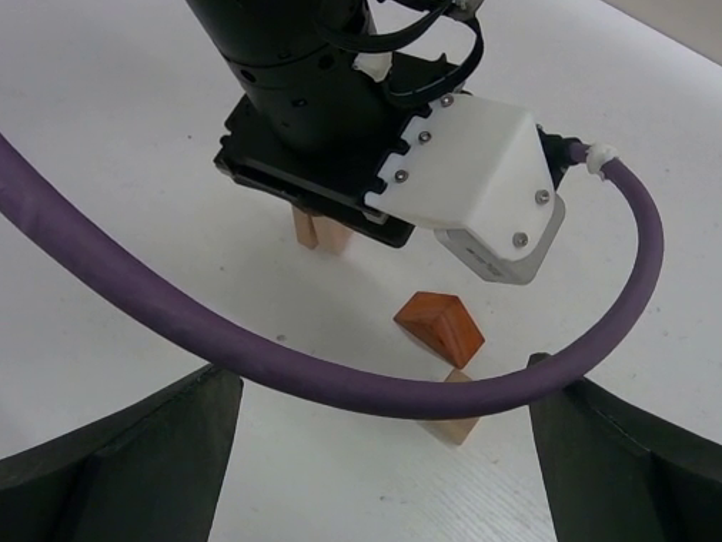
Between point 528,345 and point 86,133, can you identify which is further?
point 86,133

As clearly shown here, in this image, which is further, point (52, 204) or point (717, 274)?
point (717, 274)

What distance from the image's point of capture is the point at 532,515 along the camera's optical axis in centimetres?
32.2

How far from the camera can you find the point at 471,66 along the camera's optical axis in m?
0.229

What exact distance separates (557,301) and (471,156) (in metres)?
0.222

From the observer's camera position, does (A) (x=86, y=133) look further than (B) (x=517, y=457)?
Yes

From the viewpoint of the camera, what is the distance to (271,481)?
0.335 meters

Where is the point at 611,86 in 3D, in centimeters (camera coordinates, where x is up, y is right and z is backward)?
(17.1, 23.2, -51.2)

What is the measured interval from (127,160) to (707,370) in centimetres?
46.0

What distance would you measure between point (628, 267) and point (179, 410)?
0.383 meters

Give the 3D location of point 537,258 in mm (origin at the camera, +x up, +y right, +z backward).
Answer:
(5, 69, -216)

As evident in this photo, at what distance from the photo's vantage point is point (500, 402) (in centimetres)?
10.1

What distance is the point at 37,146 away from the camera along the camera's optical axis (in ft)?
1.540

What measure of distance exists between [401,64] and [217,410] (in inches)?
6.85

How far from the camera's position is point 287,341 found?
1.252 ft

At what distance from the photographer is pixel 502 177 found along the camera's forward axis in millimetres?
202

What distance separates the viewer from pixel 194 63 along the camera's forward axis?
52.0 cm

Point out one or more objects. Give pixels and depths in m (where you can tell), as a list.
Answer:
- white box [478,191]: 0.201 m
- purple cable [300,377]
